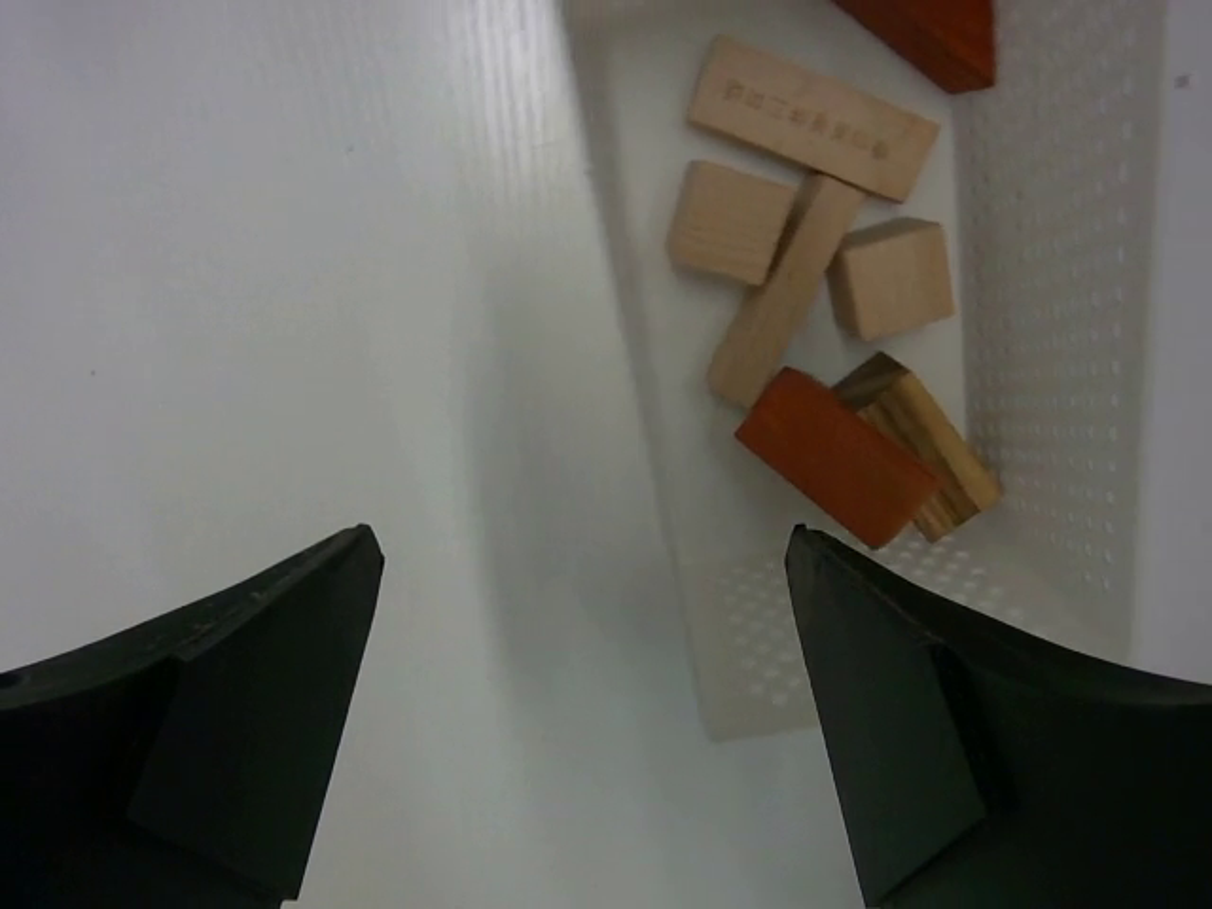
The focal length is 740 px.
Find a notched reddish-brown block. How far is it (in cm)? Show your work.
Location: (868, 483)
Edge pixels: (761, 396), (911, 518)
Size in pixels = √((911 − 761)² + (518 − 396)²) = 193 px
Actual size ≈ 6.2 cm
Depth = focal length × actual size ÷ size in pixels = 740 × 6.2 ÷ 193 = 23.8 cm
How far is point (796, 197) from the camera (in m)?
0.24
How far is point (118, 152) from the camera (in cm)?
24.0
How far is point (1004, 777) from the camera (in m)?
0.07
